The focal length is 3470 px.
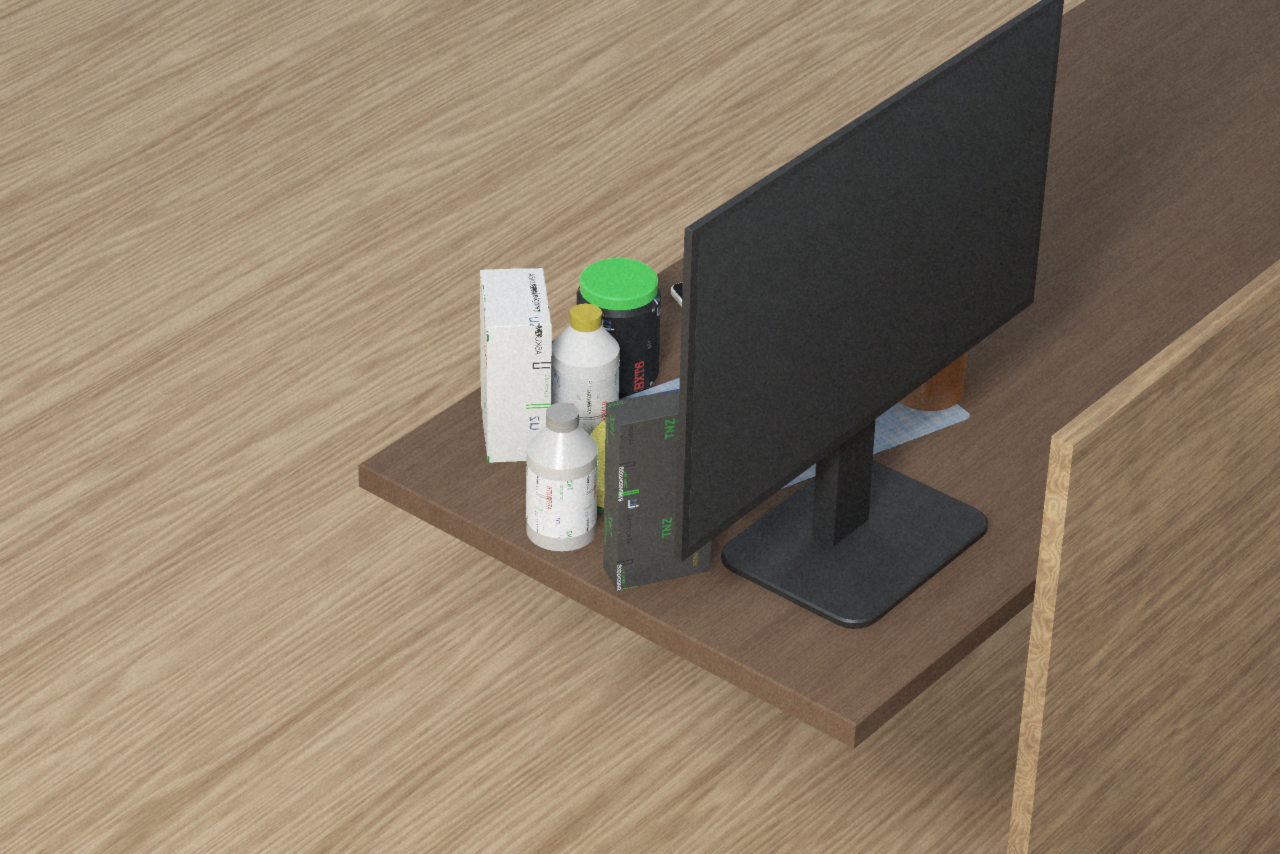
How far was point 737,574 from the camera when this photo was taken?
3170mm

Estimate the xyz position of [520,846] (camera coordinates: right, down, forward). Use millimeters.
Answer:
(-136, 477, 3947)

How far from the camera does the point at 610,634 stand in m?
4.267

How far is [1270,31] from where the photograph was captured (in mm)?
4048

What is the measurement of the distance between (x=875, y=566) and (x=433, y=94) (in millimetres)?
2336

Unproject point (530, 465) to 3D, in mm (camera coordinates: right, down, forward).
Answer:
(-100, 35, 3163)

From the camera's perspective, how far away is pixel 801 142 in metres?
5.256

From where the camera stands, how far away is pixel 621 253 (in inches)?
196.36

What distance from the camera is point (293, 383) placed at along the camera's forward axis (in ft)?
15.422

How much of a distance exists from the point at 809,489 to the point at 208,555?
1323 mm

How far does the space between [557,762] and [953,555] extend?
0.997 meters

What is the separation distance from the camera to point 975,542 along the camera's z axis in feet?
10.555

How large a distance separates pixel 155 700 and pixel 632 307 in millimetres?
1078

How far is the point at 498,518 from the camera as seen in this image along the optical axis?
10.623 feet

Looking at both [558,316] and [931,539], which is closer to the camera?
[931,539]

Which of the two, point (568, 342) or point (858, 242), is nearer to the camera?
point (858, 242)

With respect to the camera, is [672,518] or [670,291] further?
[670,291]
